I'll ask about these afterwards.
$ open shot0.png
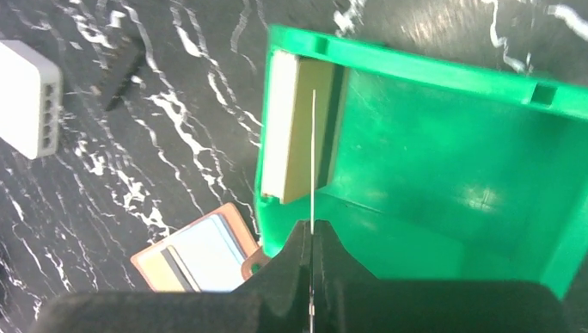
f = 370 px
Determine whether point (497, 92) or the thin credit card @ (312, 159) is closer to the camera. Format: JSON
{"estimate": "point (497, 92)"}
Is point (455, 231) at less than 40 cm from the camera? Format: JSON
{"estimate": true}
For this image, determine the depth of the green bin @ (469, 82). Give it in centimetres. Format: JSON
{"estimate_cm": 14.3}
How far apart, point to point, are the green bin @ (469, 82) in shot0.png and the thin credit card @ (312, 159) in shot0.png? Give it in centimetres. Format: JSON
{"estimate_cm": 11.1}
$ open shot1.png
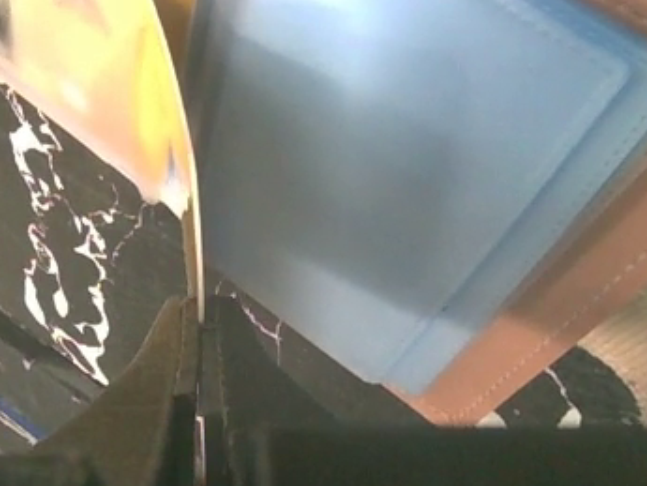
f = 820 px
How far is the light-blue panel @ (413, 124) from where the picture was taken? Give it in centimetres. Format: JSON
{"estimate_cm": 12.5}
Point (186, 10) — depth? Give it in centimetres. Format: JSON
{"estimate_cm": 13.5}
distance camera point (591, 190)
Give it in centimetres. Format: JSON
{"estimate_cm": 11.8}
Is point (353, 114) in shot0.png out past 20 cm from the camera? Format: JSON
{"estimate": true}
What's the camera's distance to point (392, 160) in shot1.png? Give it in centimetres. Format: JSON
{"estimate_cm": 13.2}
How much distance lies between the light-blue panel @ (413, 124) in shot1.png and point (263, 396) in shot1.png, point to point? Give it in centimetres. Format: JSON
{"estimate_cm": 5.1}
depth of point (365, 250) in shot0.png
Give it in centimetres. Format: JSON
{"estimate_cm": 21.7}
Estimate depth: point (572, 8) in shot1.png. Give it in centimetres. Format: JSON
{"estimate_cm": 10.5}
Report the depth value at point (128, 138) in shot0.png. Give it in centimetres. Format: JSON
{"estimate_cm": 35.8}
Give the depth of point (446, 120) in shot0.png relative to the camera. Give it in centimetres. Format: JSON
{"estimate_cm": 21.9}
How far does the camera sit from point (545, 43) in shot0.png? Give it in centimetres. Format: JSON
{"estimate_cm": 18.7}
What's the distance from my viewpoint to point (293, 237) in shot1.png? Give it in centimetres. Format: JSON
{"estimate_cm": 15.7}
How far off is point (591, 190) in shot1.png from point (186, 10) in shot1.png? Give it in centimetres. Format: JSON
{"estimate_cm": 7.0}
